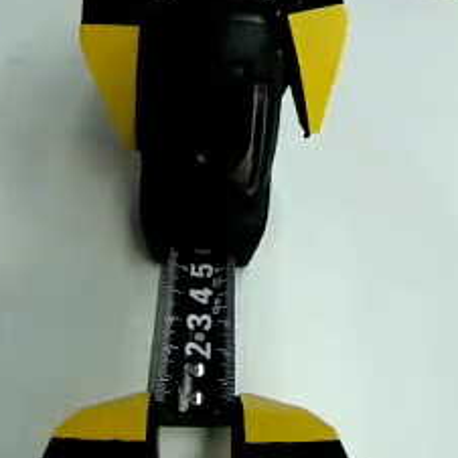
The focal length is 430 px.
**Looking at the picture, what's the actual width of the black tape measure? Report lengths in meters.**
approximately 0.025 meters

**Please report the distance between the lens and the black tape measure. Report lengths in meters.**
approximately 0.121 meters

